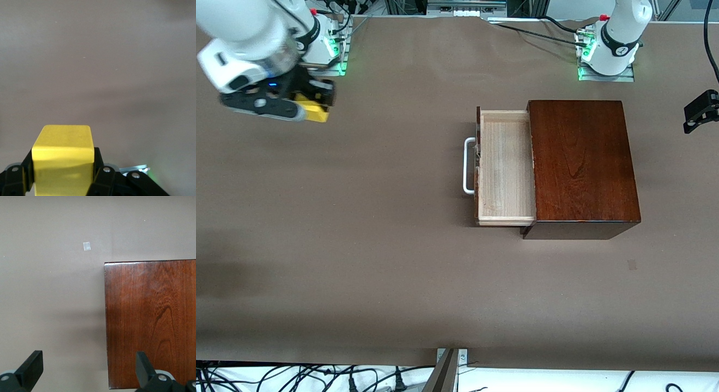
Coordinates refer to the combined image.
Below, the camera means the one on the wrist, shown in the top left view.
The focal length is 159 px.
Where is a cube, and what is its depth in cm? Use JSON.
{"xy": [63, 157], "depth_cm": 12.8}
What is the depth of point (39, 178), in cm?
13.2
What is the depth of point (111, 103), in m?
0.593
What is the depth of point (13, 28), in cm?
50.4
